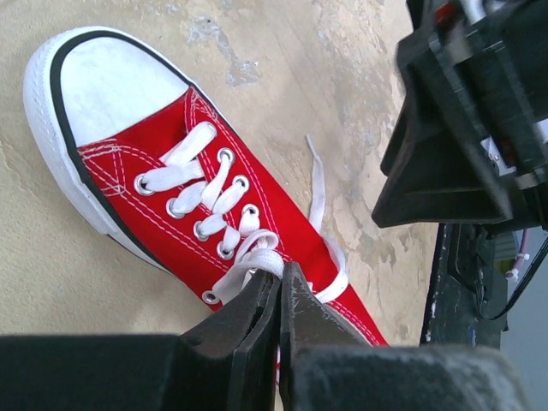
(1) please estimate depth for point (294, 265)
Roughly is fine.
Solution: About 5 in.
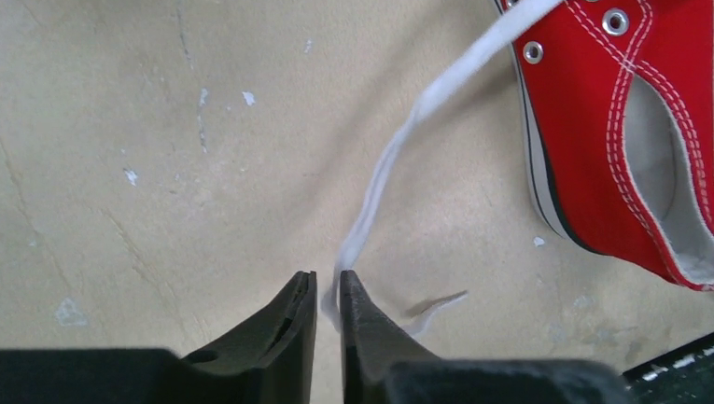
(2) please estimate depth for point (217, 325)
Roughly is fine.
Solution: About 8 in.
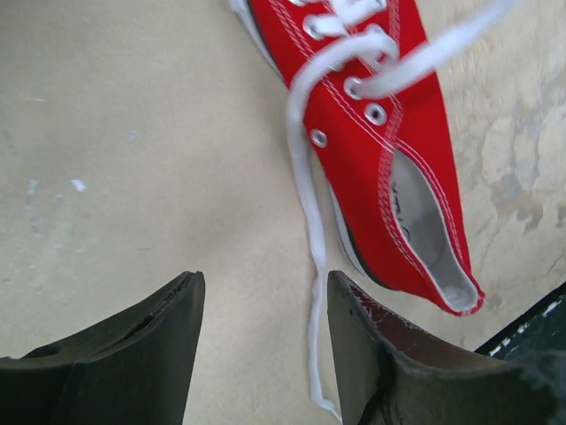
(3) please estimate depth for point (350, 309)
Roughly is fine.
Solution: About 4 in.
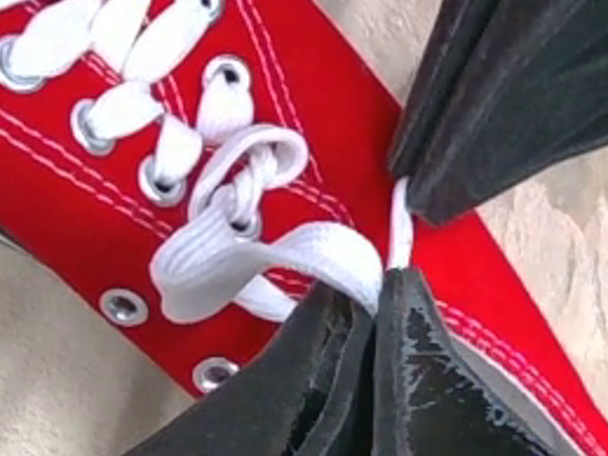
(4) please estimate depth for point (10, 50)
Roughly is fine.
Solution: About 6 in.
